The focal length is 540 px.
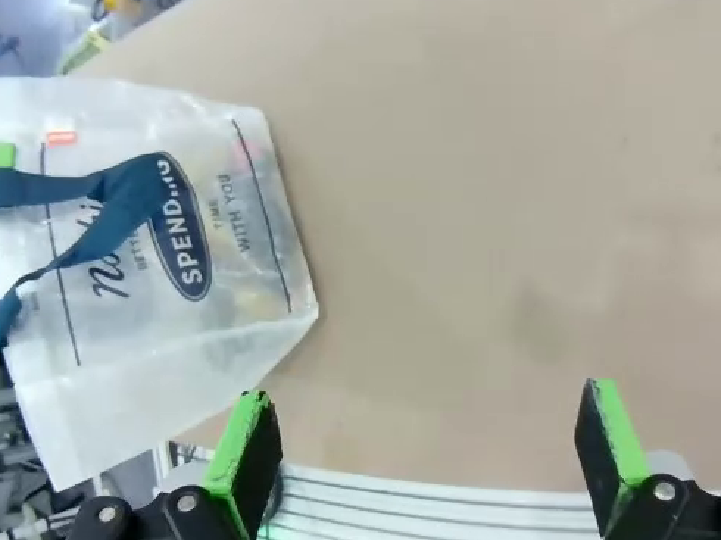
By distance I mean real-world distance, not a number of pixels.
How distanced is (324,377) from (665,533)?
0.419 meters

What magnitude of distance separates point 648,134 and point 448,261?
7.03 inches

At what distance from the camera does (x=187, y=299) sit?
370 mm

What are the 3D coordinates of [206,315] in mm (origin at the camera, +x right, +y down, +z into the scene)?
(-112, 33, 381)

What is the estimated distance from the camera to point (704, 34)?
0.305m

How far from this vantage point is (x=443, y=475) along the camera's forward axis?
0.423m

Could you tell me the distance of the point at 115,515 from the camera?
0.092m

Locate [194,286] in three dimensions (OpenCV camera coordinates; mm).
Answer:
(-120, 12, 376)

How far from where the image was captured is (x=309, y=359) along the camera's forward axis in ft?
1.584

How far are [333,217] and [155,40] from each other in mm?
328

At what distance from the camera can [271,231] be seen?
1.448 feet

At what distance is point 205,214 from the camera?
1.279 ft

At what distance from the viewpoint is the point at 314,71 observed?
1.498ft

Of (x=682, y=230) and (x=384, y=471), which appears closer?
(x=682, y=230)

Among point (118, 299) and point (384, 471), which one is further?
point (384, 471)

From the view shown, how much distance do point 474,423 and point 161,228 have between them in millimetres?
277

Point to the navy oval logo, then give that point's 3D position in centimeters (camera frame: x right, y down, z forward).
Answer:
[180,227], at (-13.0, -3.1, 37.2)
